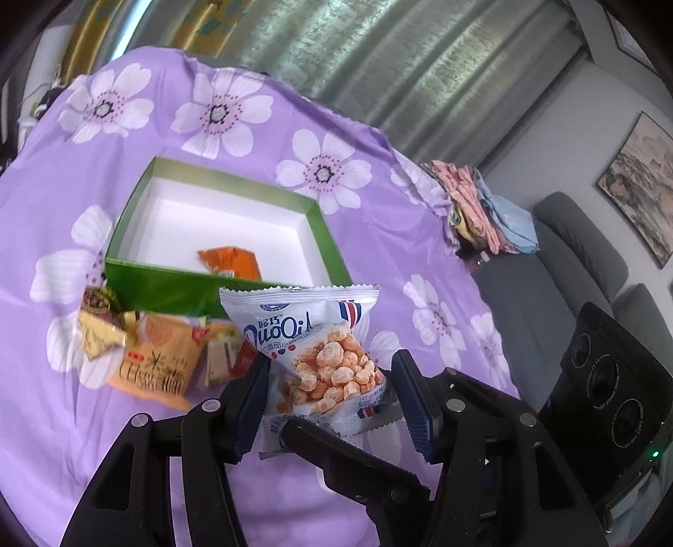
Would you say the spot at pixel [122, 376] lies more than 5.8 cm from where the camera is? yes
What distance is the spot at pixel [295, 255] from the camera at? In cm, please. 40.1 cm
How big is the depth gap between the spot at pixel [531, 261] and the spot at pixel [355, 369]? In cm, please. 65.4 cm
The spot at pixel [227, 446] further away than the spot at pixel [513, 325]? no
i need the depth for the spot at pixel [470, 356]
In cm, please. 54.5 cm
